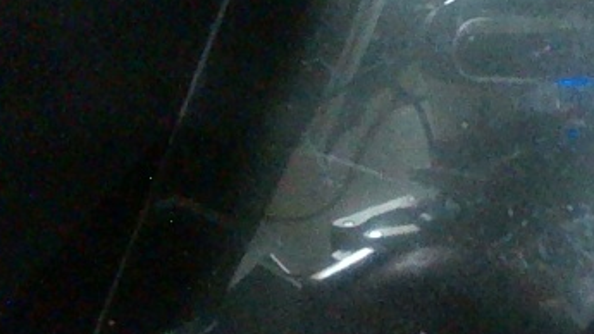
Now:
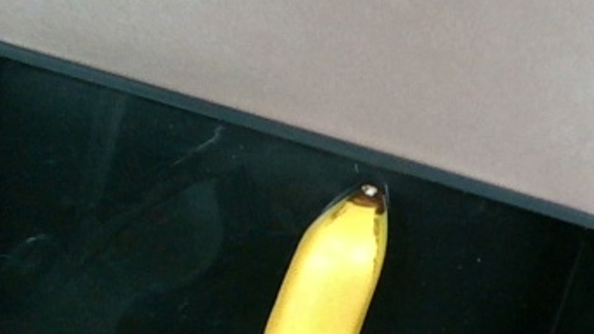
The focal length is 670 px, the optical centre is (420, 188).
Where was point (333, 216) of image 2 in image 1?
out of view
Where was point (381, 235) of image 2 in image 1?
out of view
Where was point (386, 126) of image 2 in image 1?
out of view
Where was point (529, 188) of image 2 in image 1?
out of view
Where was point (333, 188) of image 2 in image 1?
out of view
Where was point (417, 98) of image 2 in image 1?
out of view
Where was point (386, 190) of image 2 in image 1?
out of view
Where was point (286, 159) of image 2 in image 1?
out of view
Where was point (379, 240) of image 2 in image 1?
out of view
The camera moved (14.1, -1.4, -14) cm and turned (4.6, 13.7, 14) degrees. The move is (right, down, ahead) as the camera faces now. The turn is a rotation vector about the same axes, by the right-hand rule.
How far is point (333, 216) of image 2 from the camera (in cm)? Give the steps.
In image 1: out of view, so can't triangulate
Depth ≈ 26.3 cm
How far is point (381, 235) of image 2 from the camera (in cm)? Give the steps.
In image 1: out of view, so can't triangulate
Depth ≈ 26.4 cm
